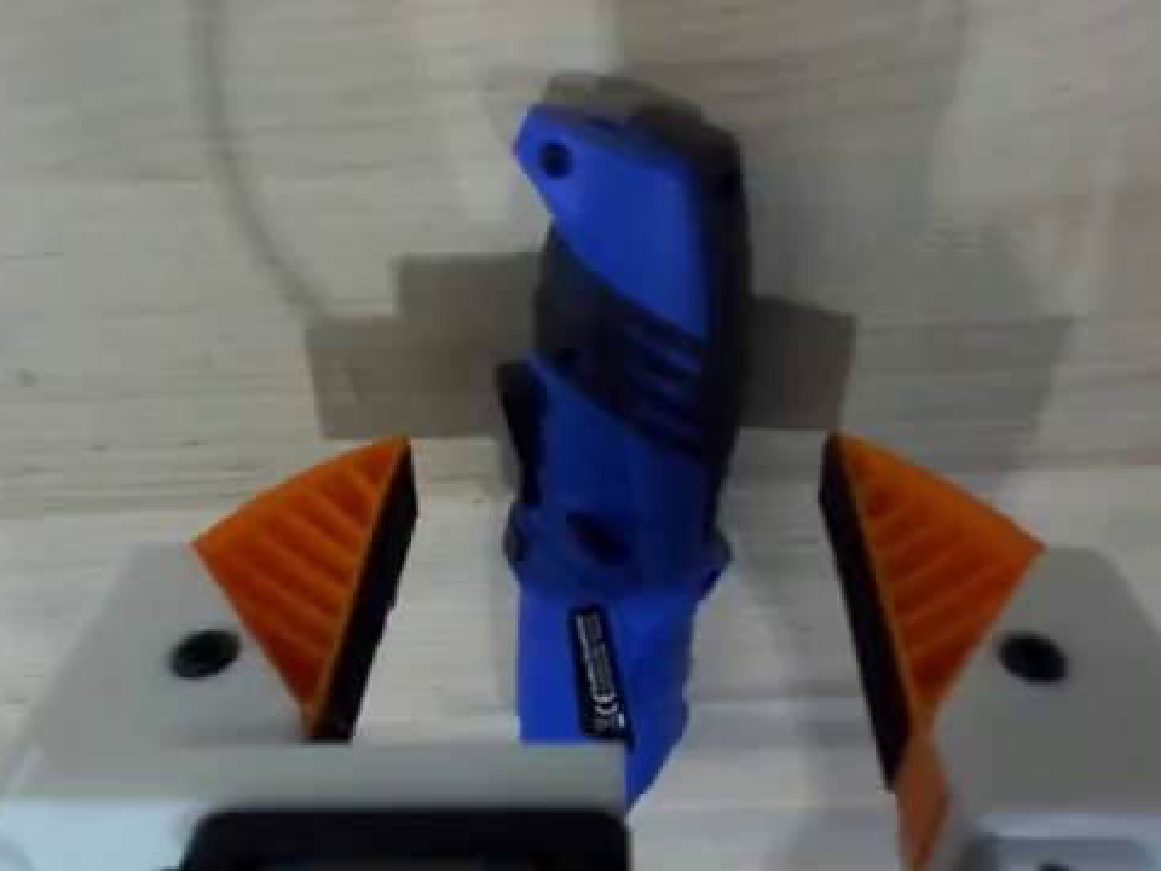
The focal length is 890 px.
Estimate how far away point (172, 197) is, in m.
0.20
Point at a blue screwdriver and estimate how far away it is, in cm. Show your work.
Position in the image: (630, 414)
Endpoints: (509, 432), (731, 448)
Size in the image = √((731 − 509)² + (448 − 432)²) = 223 px
Real size ≈ 5.0 cm
Depth = focal length × real size / size in the image = 890 × 5.0 / 223 = 20.0 cm
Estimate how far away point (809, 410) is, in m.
0.23
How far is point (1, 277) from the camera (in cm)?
20.8
